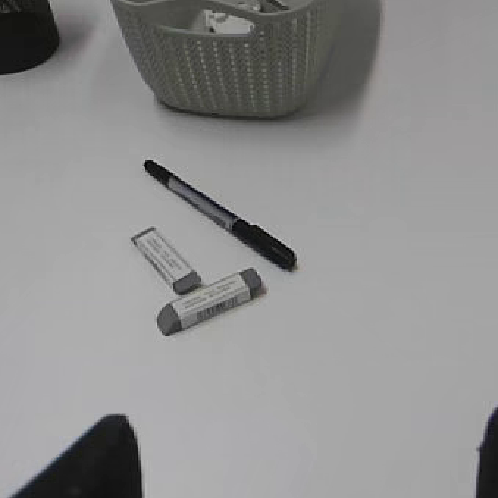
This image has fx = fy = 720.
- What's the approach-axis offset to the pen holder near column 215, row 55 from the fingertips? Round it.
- 41 cm in the pointing direction.
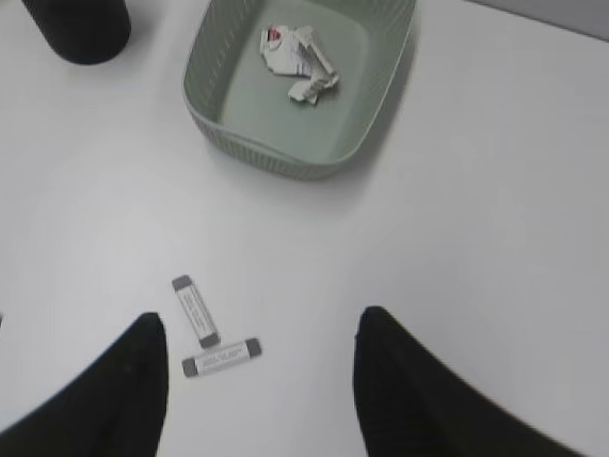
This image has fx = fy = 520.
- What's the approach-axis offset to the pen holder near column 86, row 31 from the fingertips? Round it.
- 37 cm in the pointing direction.
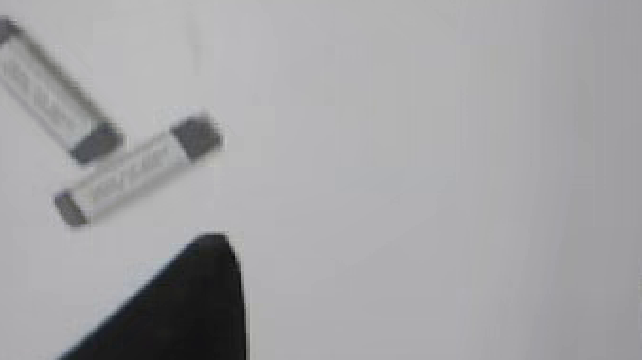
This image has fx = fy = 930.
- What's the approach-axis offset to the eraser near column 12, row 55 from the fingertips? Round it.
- 22 cm in the pointing direction.
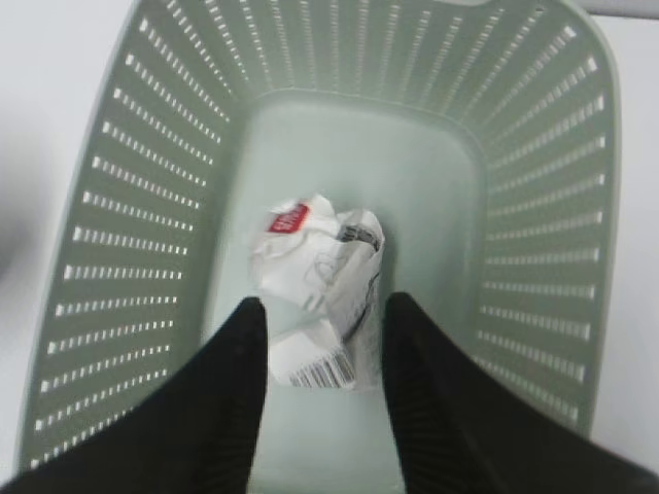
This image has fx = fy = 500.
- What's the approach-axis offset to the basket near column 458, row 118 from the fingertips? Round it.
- 12 cm in the pointing direction.
